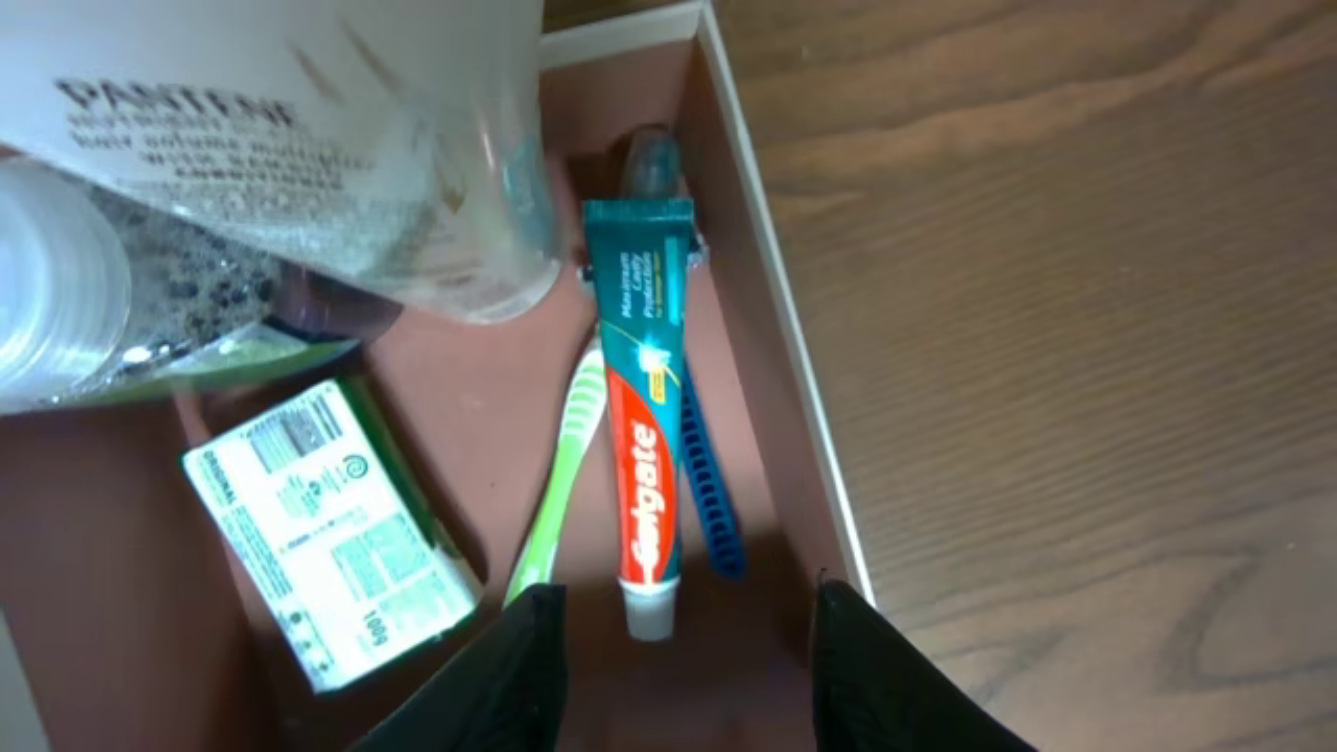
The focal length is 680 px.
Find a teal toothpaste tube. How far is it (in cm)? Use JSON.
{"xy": [638, 230], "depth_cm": 20.1}
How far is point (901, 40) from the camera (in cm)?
24.3
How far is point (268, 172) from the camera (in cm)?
7.6
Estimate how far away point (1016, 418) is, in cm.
25.3
